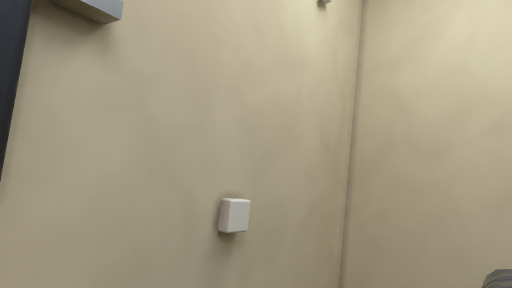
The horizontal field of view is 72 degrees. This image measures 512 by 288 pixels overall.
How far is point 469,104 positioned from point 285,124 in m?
1.164

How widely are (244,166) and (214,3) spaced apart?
2.179 ft

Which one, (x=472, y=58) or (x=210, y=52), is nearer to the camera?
(x=210, y=52)

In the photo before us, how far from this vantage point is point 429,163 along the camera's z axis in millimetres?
2181

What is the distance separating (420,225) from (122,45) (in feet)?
6.394

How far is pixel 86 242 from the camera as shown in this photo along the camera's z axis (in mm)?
974

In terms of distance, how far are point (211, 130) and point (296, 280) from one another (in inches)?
41.40

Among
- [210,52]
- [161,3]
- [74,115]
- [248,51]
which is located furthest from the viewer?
[248,51]

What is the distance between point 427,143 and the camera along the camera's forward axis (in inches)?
86.77

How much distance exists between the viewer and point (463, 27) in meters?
2.180

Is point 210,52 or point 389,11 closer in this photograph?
point 210,52

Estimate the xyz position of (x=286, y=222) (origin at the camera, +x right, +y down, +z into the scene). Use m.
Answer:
(0.157, 0.403, 1.826)

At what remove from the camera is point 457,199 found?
2.066 m

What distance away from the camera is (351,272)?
2.362 meters

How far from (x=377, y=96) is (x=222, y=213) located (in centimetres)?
154.0

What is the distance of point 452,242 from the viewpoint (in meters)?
2.050

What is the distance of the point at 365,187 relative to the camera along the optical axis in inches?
94.06

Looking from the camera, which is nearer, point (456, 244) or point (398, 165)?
point (456, 244)

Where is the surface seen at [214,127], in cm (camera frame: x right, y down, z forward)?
(-16.0, -6.4, 137.1)

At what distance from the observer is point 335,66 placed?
2.252m

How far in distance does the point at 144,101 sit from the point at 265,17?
78.2cm

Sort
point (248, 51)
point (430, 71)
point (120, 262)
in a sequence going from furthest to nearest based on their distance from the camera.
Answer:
point (430, 71)
point (248, 51)
point (120, 262)

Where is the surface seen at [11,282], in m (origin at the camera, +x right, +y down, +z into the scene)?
(-0.572, 0.324, 0.831)
